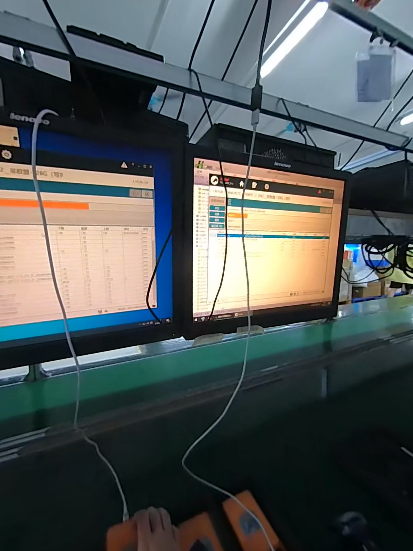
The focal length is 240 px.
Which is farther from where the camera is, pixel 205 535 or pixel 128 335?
pixel 205 535

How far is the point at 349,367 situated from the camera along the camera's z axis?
2119 millimetres

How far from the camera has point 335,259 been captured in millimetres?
528

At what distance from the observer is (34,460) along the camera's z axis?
0.706m

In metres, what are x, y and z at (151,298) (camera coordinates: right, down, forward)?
(-0.091, 0.038, 0.388)

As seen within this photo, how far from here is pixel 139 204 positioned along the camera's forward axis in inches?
13.73

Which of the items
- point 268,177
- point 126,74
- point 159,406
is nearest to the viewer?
point 126,74

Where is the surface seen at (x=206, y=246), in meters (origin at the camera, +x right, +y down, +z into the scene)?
(0.000, -0.050, 0.404)

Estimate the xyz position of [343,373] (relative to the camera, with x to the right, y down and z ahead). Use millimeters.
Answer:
(1232, 880, 2140)

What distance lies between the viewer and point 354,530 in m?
0.429

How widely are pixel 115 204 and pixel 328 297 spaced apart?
476 mm

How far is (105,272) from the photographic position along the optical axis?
1.147 feet

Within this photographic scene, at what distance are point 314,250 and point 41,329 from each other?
50.0 centimetres

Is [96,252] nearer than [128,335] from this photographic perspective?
Yes

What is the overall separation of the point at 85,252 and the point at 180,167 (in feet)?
0.611

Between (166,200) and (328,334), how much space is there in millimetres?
2024

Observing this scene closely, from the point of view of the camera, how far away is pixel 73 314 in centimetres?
34.3

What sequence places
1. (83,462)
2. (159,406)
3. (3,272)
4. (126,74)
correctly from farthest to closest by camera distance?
(159,406)
(83,462)
(126,74)
(3,272)

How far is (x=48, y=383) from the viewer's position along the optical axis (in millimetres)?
1234

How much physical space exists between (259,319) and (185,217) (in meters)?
0.243

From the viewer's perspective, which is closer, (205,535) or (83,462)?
(205,535)

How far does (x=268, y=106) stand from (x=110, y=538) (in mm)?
862

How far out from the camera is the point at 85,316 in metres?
0.351
